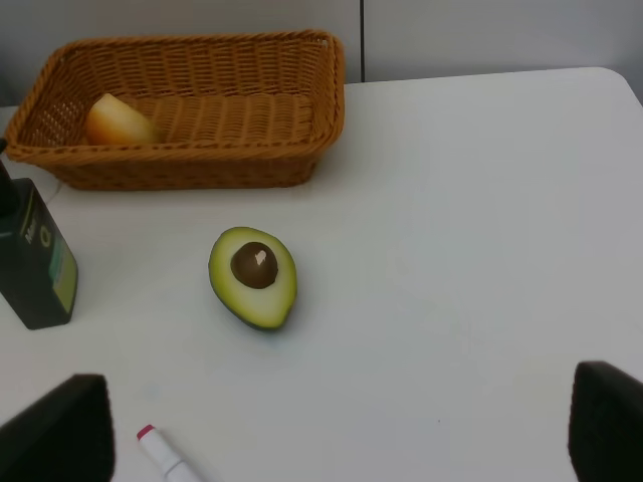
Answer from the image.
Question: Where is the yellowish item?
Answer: Inside the wicker basket.

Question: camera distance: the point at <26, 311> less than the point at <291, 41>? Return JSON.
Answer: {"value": true}

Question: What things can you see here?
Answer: A brown wicker basket with a yellowish item in it, a halved avocado, a dark green bottle or box-like container and a white marker with a pinkish-red end, all on a white table.

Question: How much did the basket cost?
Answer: The photo can't tell me that.

